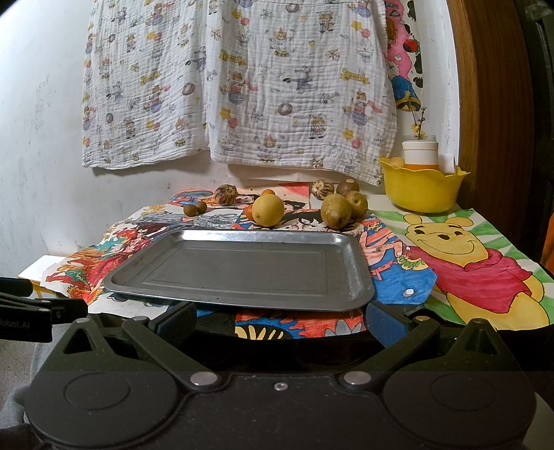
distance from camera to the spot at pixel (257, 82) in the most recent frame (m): 0.580
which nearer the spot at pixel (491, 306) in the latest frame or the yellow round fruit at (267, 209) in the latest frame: spot at pixel (491, 306) in the latest frame
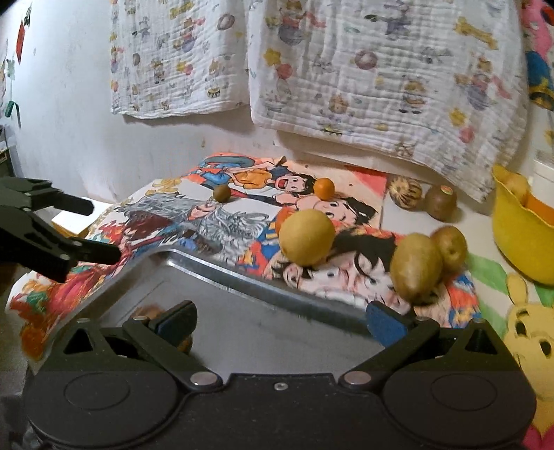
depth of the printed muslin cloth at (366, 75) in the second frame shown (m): 0.340
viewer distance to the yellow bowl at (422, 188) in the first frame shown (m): 0.452
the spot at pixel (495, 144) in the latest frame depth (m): 0.281
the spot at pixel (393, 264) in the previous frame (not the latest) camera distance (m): 0.263
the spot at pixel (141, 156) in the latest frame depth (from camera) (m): 0.704
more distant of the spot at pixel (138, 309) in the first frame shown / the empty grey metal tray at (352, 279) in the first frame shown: empty grey metal tray at (352, 279) in the first frame shown
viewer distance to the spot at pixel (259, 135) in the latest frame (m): 0.507
